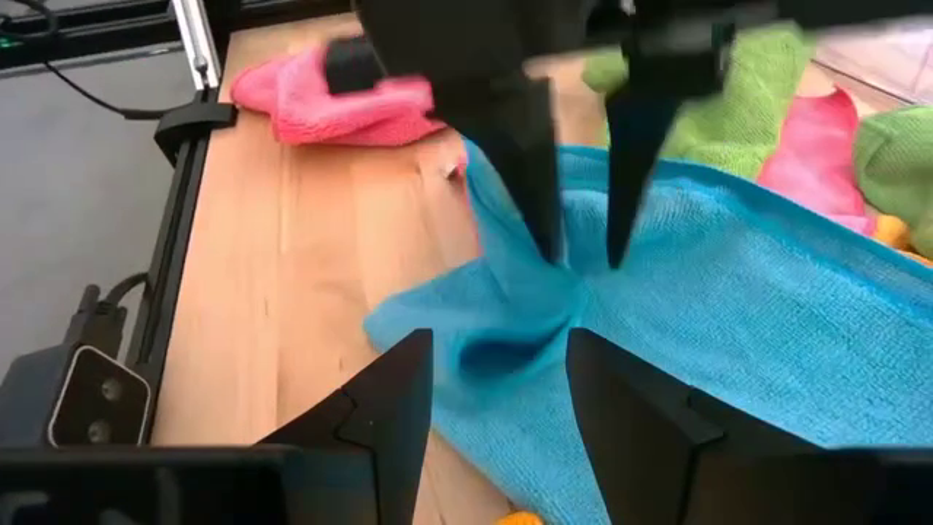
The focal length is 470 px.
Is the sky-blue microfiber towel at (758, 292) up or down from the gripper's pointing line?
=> Go down.
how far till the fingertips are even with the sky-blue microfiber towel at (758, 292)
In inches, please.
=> Still 3.5 in.
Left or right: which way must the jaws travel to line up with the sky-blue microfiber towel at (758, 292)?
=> Right, I think.
